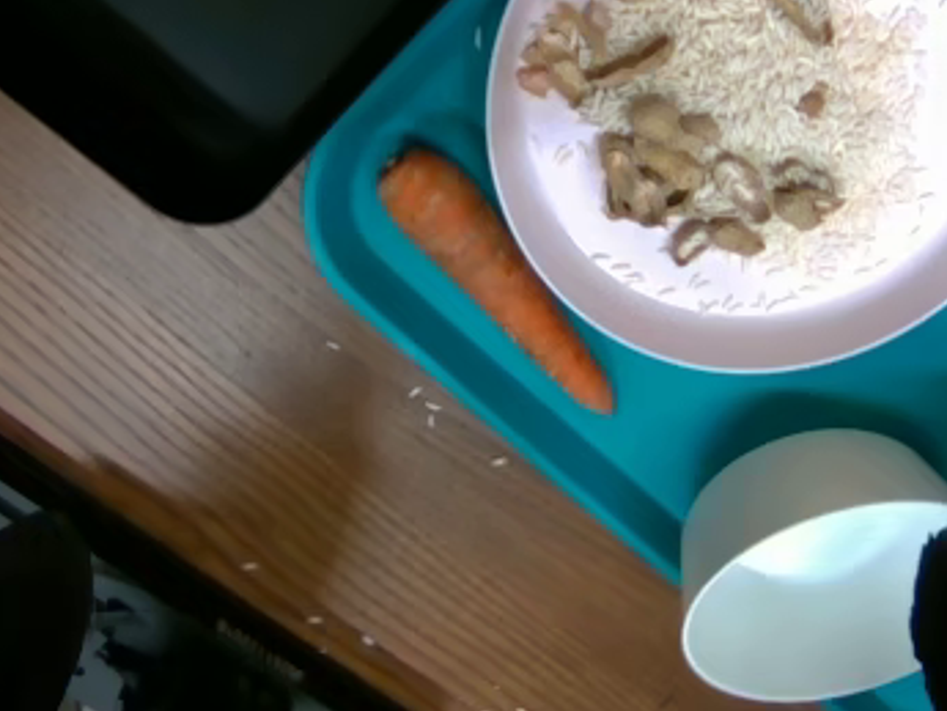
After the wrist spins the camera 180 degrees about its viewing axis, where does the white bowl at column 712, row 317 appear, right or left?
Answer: left
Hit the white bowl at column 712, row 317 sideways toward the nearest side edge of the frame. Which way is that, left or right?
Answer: right
